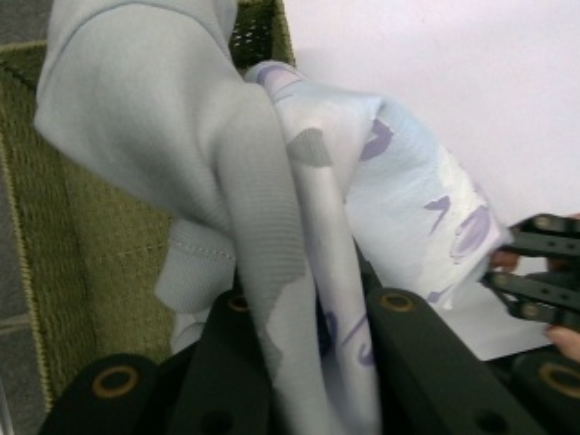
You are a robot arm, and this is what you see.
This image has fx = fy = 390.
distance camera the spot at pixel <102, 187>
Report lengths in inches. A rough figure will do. Roughly 16 inches.
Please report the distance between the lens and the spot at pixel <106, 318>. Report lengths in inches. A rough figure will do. Roughly 16 inches.
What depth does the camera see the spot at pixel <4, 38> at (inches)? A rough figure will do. Roughly 40 inches.
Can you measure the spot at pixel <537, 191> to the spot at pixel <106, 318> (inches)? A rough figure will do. Roughly 20 inches.
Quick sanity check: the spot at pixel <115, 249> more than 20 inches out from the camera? No.
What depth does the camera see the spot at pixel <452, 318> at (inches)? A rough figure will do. Roughly 18 inches.
